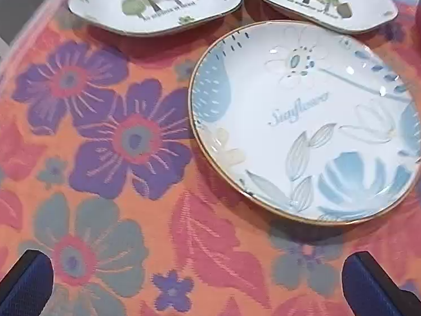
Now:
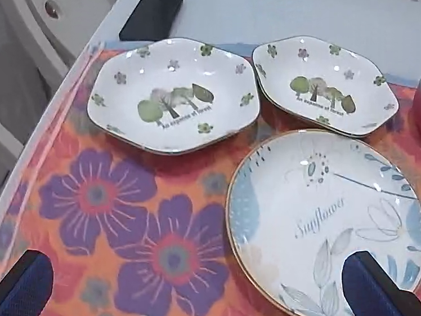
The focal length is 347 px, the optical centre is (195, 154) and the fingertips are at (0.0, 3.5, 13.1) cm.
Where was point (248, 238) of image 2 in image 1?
[215, 119]
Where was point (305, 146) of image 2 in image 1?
[289, 38]
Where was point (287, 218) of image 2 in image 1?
[262, 105]
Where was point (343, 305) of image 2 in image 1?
[317, 202]
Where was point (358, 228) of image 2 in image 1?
[342, 125]
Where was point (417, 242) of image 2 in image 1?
[410, 147]
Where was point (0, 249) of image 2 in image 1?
out of view
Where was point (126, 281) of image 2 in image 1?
[83, 160]
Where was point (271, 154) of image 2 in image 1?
[248, 40]
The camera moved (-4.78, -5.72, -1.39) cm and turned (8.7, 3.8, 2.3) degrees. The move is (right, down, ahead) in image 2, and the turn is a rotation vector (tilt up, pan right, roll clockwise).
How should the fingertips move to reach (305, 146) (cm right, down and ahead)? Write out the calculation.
Same point in image 1: (289, 38)
Lens distortion: too large to triangulate
Depth by eye: about 34.3 cm
Right of the camera: about 11.4 cm
Down from the camera: about -0.7 cm
Offset = (right, down, depth) - fingertips = (11.4, -0.7, 34.3) - (0.0, 3.5, 13.1) = (11.4, -4.2, 21.2) cm
Between the fingers? no
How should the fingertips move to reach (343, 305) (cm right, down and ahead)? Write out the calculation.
Same point in image 1: (317, 202)
Lens distortion: too large to triangulate
Depth by eye: about 24.7 cm
Right of the camera: about 12.2 cm
Down from the camera: about 12.5 cm
Offset = (right, down, depth) - fingertips = (12.2, 12.5, 24.7) - (0.0, 3.5, 13.1) = (12.2, 9.0, 11.6) cm
Between the fingers? no
